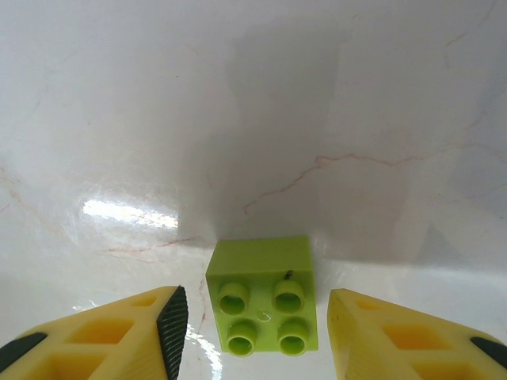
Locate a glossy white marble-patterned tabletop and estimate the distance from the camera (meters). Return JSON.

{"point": [333, 95], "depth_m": 0.088}

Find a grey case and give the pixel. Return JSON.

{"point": null}

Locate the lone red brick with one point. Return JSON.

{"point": null}

